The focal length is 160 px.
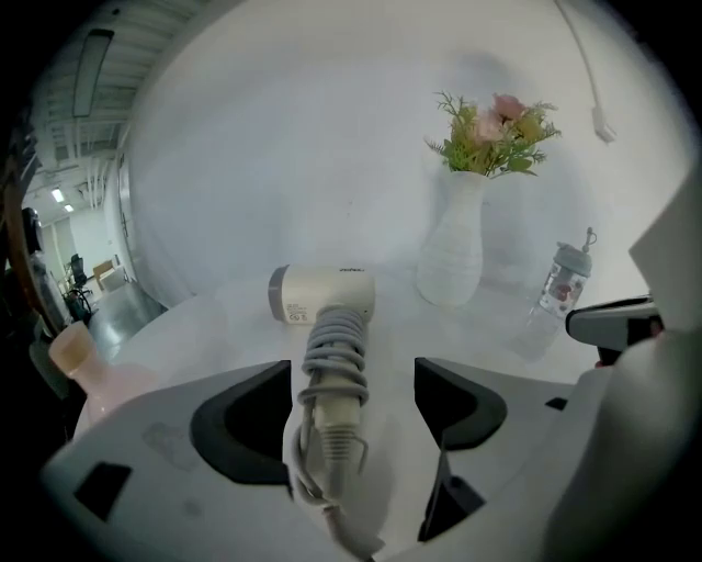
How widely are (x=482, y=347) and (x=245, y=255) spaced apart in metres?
0.672

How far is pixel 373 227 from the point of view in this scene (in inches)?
15.28

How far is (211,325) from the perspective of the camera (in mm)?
173

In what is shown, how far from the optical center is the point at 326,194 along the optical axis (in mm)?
382

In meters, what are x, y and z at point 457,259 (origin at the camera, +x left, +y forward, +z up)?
(-0.139, 0.199, 0.027)

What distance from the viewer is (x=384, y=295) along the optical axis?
263 millimetres

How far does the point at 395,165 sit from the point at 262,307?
1.258 feet

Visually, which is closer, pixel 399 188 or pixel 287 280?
pixel 287 280

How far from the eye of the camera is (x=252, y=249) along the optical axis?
0.505 m

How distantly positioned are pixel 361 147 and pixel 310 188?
0.157 meters

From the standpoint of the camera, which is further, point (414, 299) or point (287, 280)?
point (414, 299)

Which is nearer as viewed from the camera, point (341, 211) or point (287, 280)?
point (287, 280)

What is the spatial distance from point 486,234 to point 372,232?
279 mm

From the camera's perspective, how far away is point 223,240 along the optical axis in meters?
0.527

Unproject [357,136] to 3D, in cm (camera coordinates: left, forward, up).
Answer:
(-0.8, 30.9, 32.7)

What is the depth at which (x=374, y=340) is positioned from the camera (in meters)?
0.178

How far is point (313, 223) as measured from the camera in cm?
42.1
